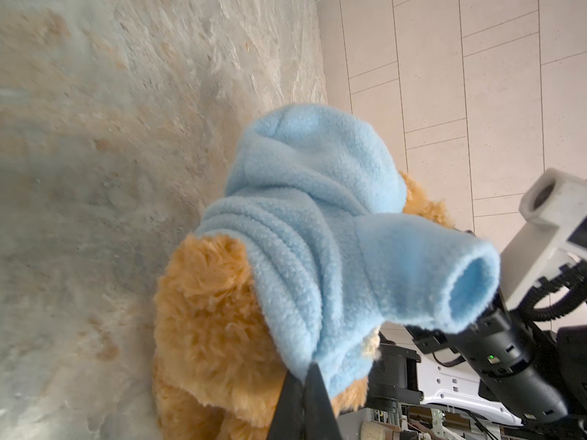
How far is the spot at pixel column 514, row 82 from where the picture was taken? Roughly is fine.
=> That's 53 centimetres.
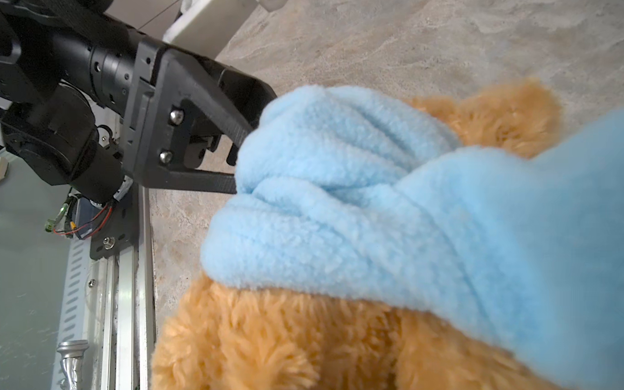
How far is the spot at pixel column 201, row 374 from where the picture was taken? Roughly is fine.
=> That's 8 centimetres.
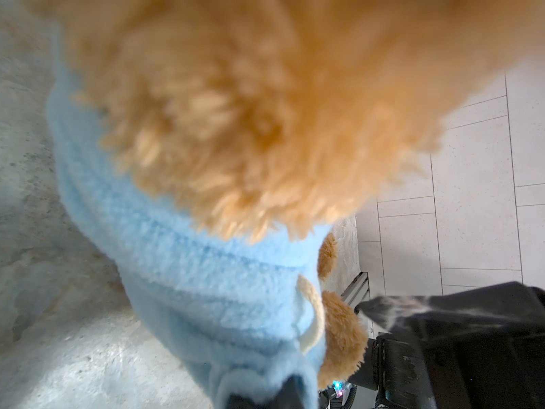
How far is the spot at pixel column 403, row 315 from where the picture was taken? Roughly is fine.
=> That's 11 centimetres.
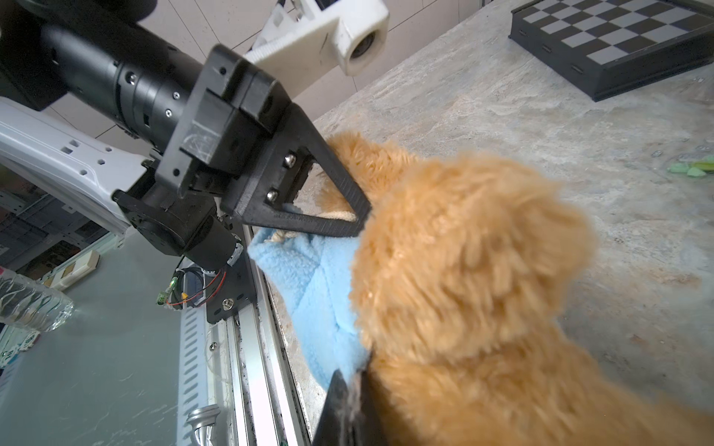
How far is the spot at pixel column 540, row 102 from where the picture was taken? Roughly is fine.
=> That's 35 centimetres.
